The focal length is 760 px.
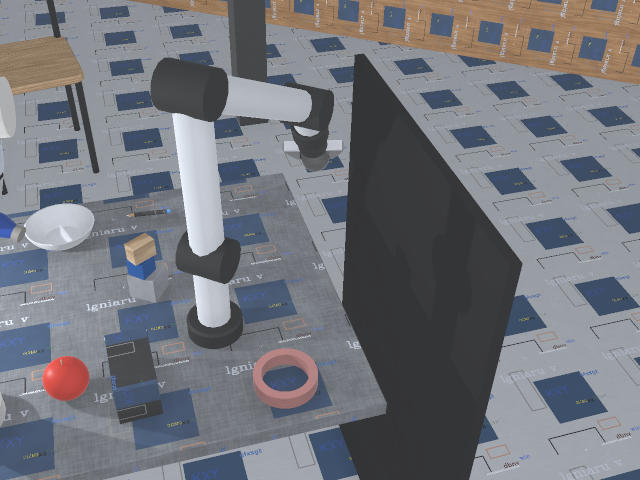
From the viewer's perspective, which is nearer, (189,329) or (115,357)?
(115,357)

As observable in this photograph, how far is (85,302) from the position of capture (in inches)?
53.04

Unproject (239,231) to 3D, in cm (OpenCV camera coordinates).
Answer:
(-15.9, -1.7, 150.9)

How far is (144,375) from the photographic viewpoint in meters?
1.126

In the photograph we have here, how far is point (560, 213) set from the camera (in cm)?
312.1

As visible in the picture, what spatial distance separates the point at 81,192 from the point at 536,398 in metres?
1.970

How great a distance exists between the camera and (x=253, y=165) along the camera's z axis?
3.351m

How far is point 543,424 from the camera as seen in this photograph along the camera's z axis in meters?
2.302

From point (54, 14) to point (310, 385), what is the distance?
2.570 meters

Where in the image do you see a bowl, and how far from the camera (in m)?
(59, 226), 1.503 m

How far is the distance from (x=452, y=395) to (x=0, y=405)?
2.428 ft

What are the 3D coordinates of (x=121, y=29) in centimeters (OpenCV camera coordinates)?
(-114.6, -121.5, 440.9)

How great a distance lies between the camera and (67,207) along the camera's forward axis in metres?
1.507

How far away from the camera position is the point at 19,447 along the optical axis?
1.113 metres

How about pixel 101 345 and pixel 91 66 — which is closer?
pixel 101 345

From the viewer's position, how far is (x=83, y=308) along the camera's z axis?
1336 mm

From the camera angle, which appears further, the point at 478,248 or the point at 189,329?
the point at 189,329

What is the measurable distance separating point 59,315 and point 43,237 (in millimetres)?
222
